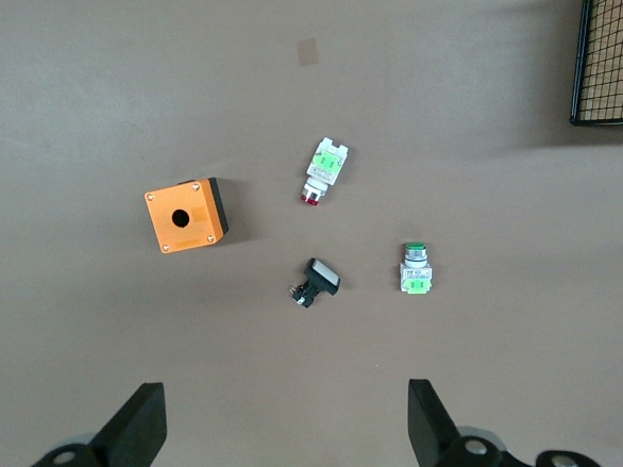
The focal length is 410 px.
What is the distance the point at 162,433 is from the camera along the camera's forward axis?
14.6 cm

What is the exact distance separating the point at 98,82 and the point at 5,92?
12.4 centimetres

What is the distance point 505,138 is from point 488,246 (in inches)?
5.52

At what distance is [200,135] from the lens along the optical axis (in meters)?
0.533

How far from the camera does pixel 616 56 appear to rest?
470 millimetres

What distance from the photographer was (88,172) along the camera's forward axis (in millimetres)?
552

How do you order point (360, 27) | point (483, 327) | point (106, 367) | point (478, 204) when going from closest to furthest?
1. point (360, 27)
2. point (478, 204)
3. point (483, 327)
4. point (106, 367)

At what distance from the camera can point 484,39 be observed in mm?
490

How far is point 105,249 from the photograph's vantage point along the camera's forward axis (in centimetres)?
57.5

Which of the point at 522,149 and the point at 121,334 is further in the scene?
the point at 121,334

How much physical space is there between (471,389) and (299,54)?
0.520 metres

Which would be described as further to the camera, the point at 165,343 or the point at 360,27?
the point at 165,343

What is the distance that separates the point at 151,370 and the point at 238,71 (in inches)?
17.50

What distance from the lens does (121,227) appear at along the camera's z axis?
567mm

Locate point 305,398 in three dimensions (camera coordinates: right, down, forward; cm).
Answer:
(-0.9, 24.6, 61.3)

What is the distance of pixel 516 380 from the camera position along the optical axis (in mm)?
588

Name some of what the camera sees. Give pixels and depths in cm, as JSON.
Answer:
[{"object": "red button", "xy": [323, 169], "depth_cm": 50.9}]

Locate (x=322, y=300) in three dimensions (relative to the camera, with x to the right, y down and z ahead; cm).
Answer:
(1.6, 9.3, 57.6)
